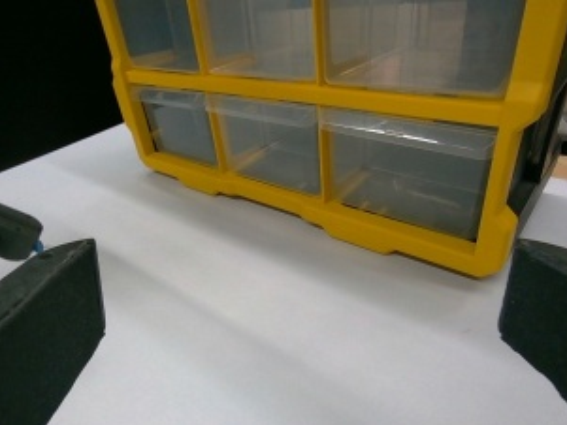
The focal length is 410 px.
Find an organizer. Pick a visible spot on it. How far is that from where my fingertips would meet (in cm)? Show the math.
Where the fingertips would meet: pixel (295, 249), depth ≈ 11.2 cm
Organizer: pixel (356, 111), depth ≈ 27.3 cm
Ahead = object depth - fingertip depth = 27.3 - 11.2 = 16.1 cm
Right of the fingertips ≈ 5.4 cm
Down from the fingertips ≈ -8.2 cm
Total distance = √(ahead² + right² + down²) = √(16.1² + 5.4² + (-8.2)²) = 18.9 cm
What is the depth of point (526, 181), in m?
0.274
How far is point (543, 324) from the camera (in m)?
0.072
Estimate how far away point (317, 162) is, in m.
0.326
